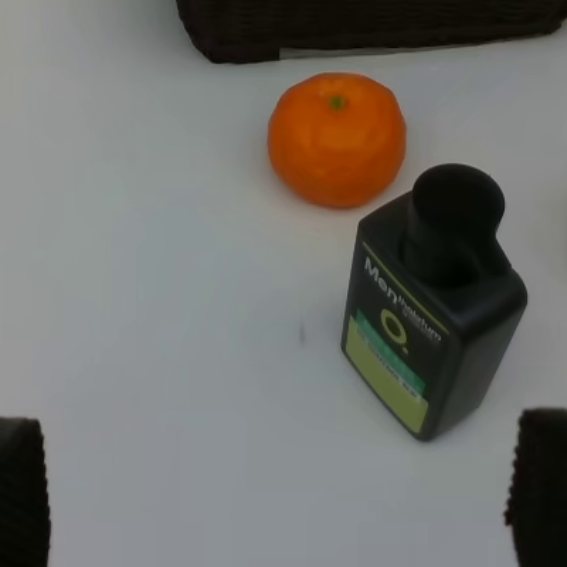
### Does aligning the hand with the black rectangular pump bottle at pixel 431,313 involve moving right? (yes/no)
Yes

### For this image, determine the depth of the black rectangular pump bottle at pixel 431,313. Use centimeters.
~31.9 centimeters

